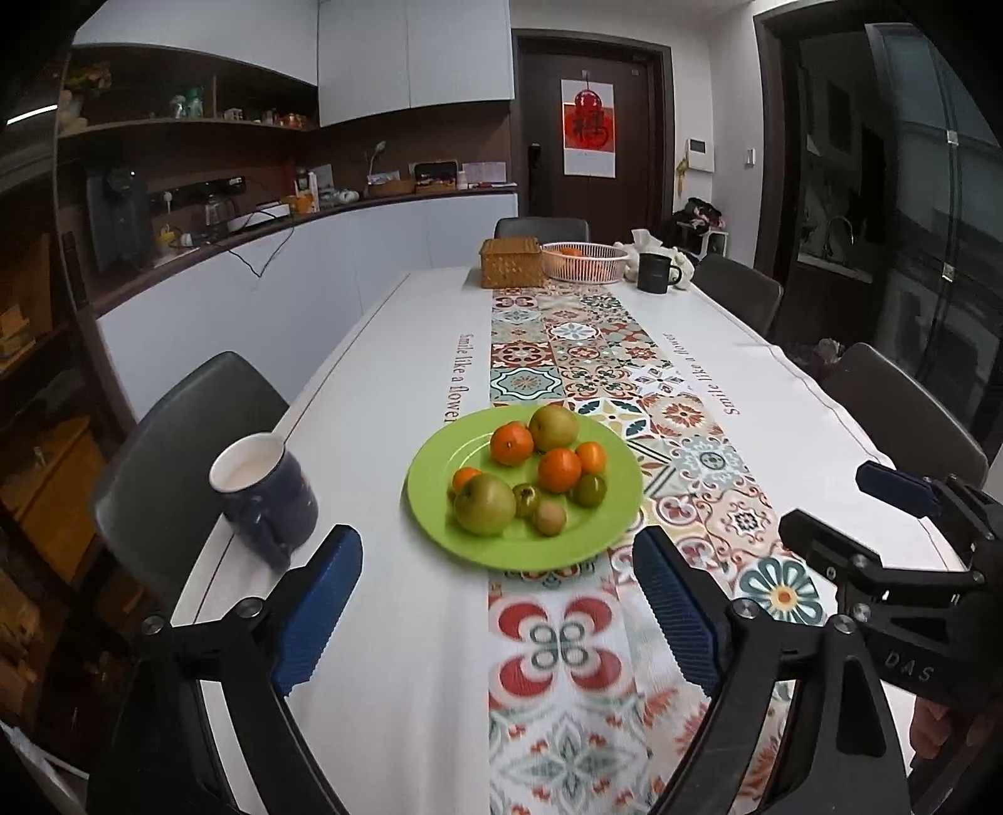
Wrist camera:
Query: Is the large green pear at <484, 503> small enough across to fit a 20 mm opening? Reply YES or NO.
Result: NO
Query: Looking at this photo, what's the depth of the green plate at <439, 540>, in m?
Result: 0.293 m
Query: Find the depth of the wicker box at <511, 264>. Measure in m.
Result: 0.884 m
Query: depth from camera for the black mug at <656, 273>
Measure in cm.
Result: 86.2 cm
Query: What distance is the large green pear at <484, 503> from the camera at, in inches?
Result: 11.3 in
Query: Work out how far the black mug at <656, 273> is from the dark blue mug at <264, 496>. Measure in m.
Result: 0.947 m
